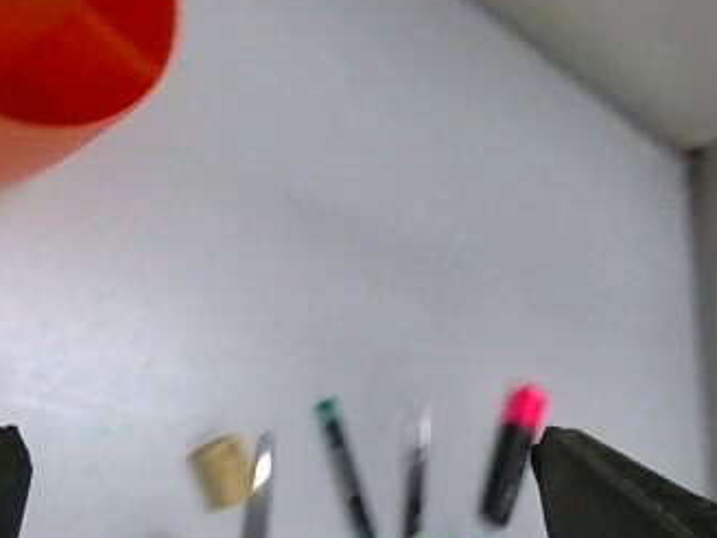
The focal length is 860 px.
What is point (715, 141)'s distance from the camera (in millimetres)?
953

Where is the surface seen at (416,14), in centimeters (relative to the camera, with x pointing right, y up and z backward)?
(4.2, 18.9, -66.4)

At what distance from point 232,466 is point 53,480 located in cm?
9.3

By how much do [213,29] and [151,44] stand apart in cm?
15.2

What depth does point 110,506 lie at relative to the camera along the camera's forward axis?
38.6 centimetres

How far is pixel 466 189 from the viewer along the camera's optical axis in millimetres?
652

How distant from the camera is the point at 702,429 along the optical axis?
32.99 inches

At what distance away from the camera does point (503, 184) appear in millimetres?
690

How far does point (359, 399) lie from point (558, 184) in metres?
0.325

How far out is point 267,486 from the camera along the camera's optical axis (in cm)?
45.2

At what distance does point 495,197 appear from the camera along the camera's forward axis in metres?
0.676

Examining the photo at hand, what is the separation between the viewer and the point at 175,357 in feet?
1.422

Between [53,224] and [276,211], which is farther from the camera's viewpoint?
[276,211]

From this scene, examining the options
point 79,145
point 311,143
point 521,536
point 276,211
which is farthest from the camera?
point 521,536

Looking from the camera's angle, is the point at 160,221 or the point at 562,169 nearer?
the point at 160,221

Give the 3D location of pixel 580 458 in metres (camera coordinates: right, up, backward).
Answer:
(0.034, -0.029, -0.129)

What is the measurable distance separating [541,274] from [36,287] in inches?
16.81

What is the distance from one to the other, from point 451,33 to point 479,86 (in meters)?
0.046

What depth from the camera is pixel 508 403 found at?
624mm

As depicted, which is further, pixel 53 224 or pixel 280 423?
pixel 280 423

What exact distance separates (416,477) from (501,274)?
19.2cm

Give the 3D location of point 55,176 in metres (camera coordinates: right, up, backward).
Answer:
(-0.147, 0.045, -0.412)

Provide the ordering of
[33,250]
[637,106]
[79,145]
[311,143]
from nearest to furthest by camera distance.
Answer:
1. [79,145]
2. [33,250]
3. [311,143]
4. [637,106]
